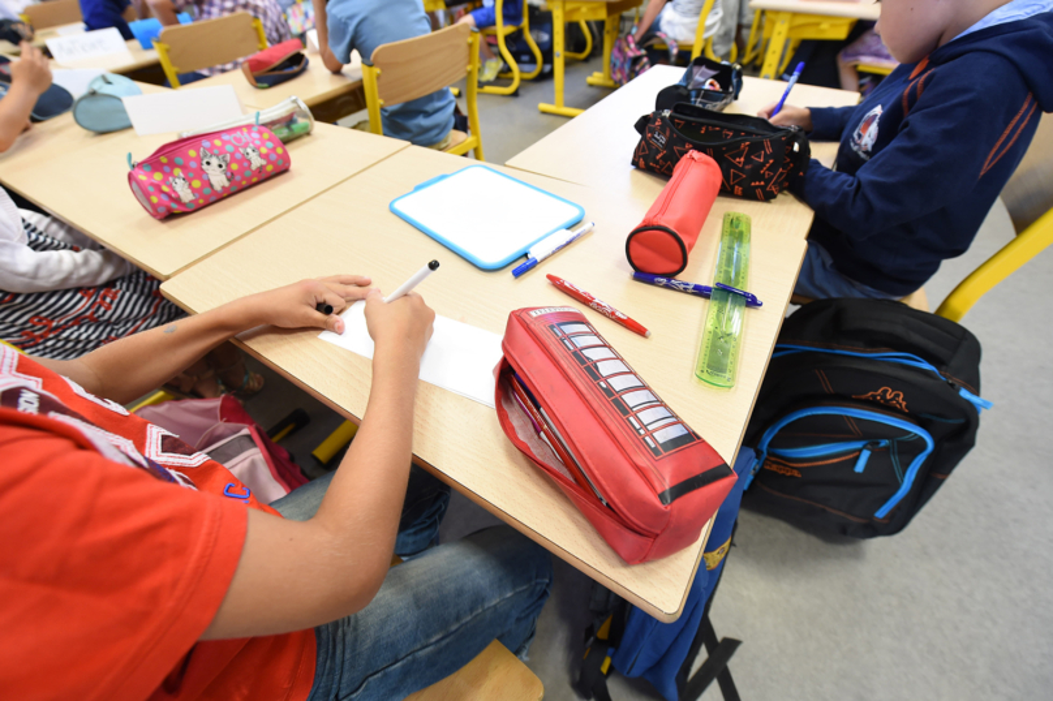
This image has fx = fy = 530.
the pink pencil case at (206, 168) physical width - 9.0 cm
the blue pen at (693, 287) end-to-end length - 13.9 cm
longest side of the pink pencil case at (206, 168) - 21.0 cm
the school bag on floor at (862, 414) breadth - 33.0 cm
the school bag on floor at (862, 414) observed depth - 66.0 cm
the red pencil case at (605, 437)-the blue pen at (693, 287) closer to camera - The red pencil case
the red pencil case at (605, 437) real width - 9.6 cm
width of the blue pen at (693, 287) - 1.1 cm
